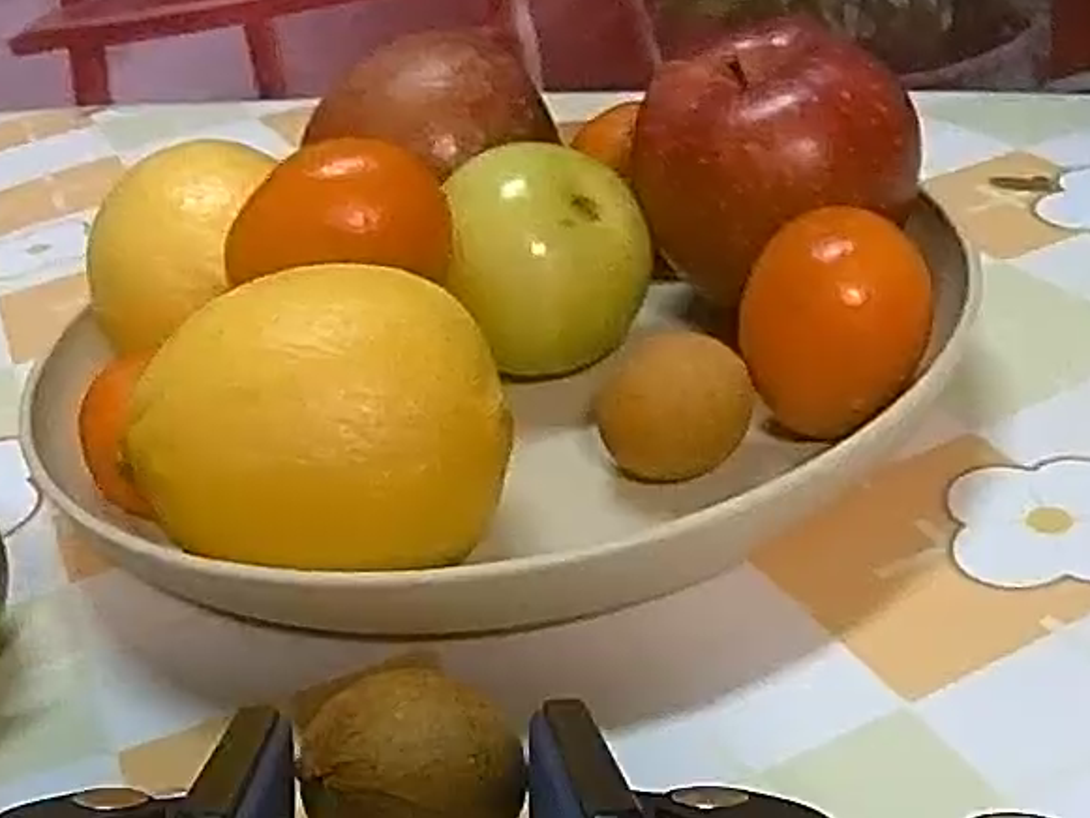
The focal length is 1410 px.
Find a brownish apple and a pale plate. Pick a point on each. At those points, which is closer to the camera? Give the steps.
Brownish apple: at (449, 90), depth: about 30.5 cm
Pale plate: at (646, 539), depth: about 20.0 cm
Depths: 20.0 < 30.5
Closer: pale plate
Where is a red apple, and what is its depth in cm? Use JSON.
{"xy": [772, 124], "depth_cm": 25.7}
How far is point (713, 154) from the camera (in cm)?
26.1
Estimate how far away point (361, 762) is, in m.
0.140
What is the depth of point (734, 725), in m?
0.202
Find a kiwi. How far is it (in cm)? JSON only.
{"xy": [406, 758], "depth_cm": 14.0}
